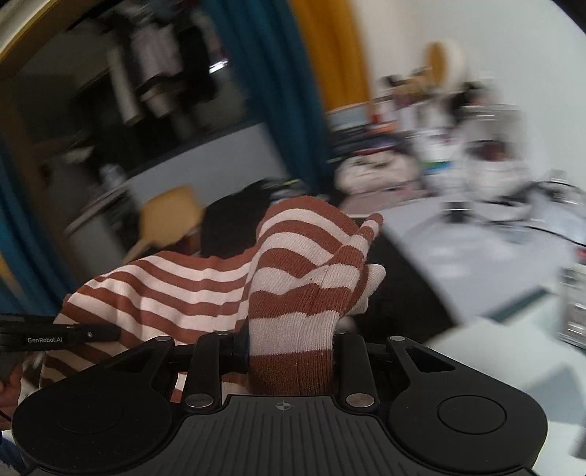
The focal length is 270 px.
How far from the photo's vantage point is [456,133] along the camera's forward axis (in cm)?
64.6

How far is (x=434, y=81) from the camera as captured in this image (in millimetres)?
685

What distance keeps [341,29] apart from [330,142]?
58.6cm

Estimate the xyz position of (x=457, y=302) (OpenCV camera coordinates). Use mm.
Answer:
(258, 70, 332)

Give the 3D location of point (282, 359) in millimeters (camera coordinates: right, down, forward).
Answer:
(1, 36, 89)

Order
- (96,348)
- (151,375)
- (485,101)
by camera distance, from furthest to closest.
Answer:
(485,101), (96,348), (151,375)

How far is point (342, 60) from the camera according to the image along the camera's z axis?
1.005 m

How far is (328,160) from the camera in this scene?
3.790ft

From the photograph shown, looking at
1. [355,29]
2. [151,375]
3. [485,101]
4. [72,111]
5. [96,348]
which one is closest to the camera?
[151,375]

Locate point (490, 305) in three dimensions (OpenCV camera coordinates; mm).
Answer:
(299, 72, 297)

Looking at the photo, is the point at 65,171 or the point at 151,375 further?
the point at 65,171

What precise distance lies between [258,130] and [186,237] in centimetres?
143.8

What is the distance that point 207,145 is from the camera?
251.1 cm

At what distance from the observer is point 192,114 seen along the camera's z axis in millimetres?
2316

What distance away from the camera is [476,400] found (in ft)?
0.152

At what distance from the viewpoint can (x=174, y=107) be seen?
2104mm

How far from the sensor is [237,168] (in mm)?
2652

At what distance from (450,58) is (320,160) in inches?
29.86

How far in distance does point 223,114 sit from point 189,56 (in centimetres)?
72.9

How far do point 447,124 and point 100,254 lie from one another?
2.453m

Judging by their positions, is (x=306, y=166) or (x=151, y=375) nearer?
(x=151, y=375)

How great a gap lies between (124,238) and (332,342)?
269.3 cm
